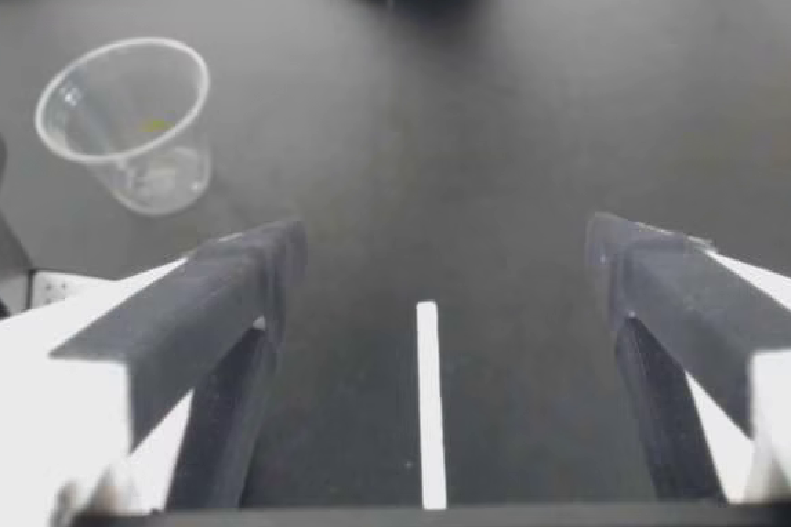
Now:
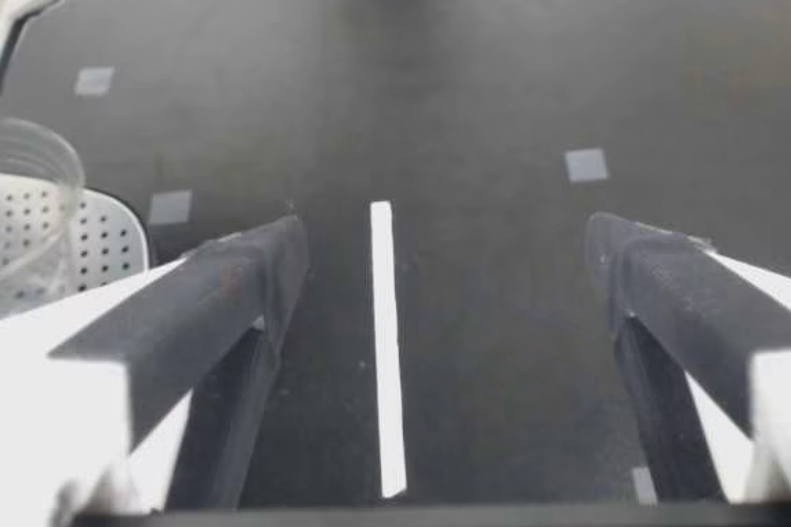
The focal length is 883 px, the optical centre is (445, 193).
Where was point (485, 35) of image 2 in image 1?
[527, 138]
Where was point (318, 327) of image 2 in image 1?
[366, 426]
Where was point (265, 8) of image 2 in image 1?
[319, 112]
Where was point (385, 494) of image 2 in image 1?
out of view
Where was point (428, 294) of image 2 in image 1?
[472, 395]
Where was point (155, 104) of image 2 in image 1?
[215, 204]
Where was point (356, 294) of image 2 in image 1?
[403, 394]
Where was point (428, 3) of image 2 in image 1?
[473, 107]
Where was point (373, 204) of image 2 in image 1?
[419, 305]
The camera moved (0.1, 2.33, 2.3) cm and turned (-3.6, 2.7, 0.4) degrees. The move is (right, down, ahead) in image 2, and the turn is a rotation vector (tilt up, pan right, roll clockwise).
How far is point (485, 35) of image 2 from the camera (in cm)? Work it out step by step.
Same point in image 1: (527, 138)
Lens distortion: small
Without the rotation = (527, 138) rotated by (3.6, -2.7, -0.4) degrees = (485, 82)
Parallax in y = 82 - 35 = 47 px
Pixels from centre = 82 - 193 = -111 px
Depth = (focal length * move down - pixels from centre * move ahead) / parallax = (883 * 2.33 - (-111) * 2.3) / 47 = (2057.39 - (-255.3)) / 47 = 2312.69 / 47 = 49.2 cm
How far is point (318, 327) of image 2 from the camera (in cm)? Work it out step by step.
Same point in image 1: (366, 426)
Lens distortion: small
Without the rotation = (366, 426) rotated by (3.6, -2.7, -0.4) degrees = (327, 369)
Parallax in y = 369 - 327 = 42 px
Pixels from centre = 369 - 193 = 176 px
Depth = (focal length * move down - pixels from centre * move ahead) / parallax = (883 * 2.33 - 176 * 2.3) / 42 = (2057.39 - 404.8) / 42 = 1652.59 / 42 = 39.3 cm
